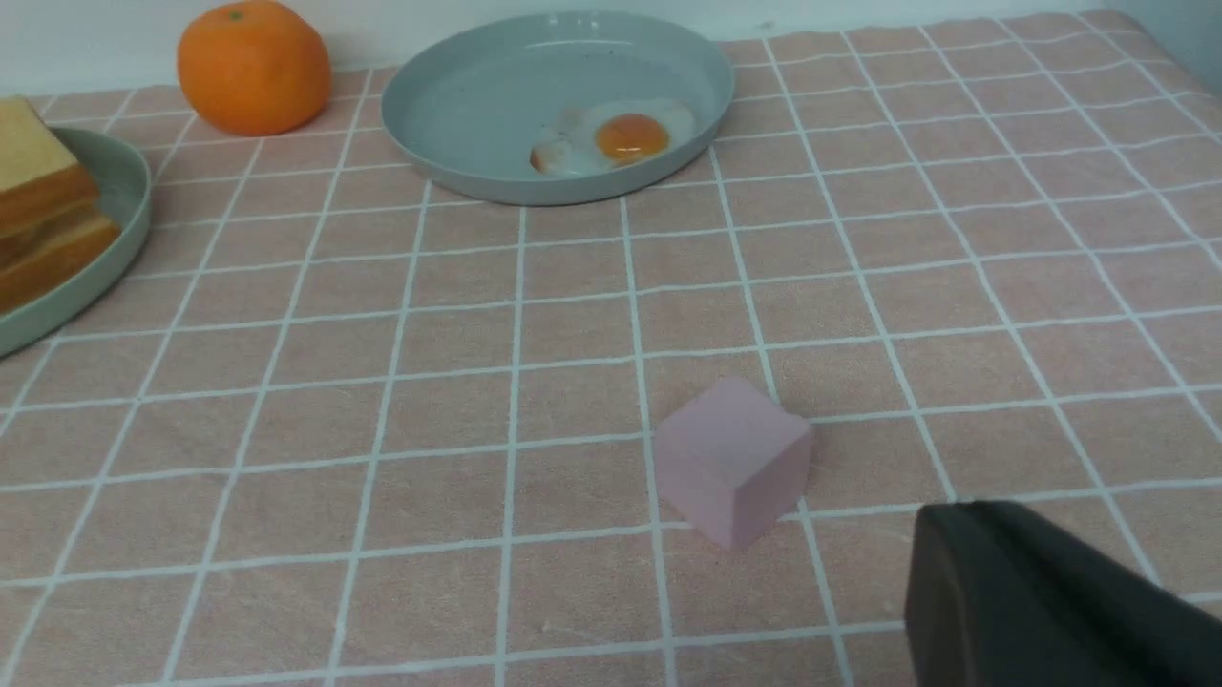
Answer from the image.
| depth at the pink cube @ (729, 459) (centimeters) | 25 |
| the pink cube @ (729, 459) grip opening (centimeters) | 5 |
